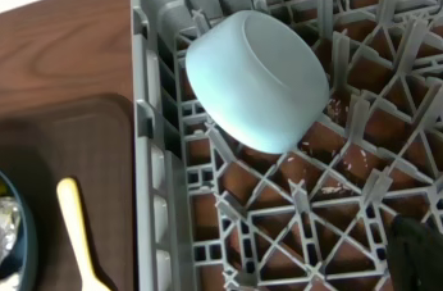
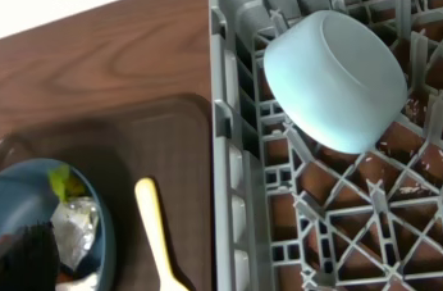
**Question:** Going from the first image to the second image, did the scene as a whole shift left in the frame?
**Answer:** no

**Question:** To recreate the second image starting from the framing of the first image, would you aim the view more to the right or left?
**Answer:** left

